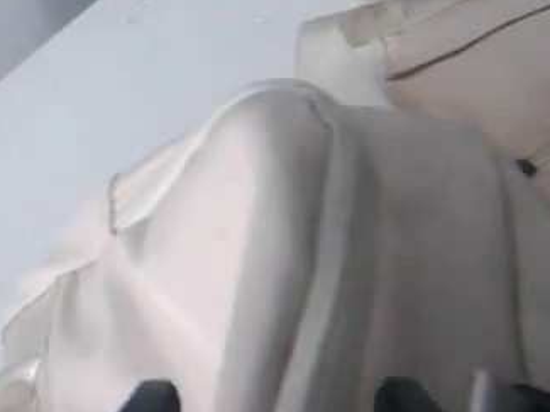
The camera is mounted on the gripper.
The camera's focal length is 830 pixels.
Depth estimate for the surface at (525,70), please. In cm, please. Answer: about 33.5 cm
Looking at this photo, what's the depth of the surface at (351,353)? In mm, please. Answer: about 158 mm
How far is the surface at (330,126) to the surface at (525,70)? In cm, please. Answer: about 16.5 cm
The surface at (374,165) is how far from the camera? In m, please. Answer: about 0.196 m
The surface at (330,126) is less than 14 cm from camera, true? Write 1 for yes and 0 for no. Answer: 0
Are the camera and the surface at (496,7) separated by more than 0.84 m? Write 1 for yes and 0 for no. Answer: 0
